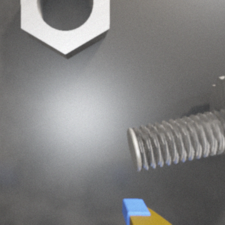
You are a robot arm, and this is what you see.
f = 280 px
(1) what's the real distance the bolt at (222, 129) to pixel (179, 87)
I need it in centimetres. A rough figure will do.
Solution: They're about 4 centimetres apart.
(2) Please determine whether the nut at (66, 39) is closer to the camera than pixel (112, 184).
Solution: Yes.
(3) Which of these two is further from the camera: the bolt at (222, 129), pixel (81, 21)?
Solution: Pixel (81, 21) is the more distant one.
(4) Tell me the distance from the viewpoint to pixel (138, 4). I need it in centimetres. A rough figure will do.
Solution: About 14 centimetres.
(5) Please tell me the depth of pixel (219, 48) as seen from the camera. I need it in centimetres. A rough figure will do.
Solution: I'd estimate 15 centimetres.
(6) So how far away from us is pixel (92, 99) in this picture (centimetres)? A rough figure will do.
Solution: 14 centimetres, roughly.
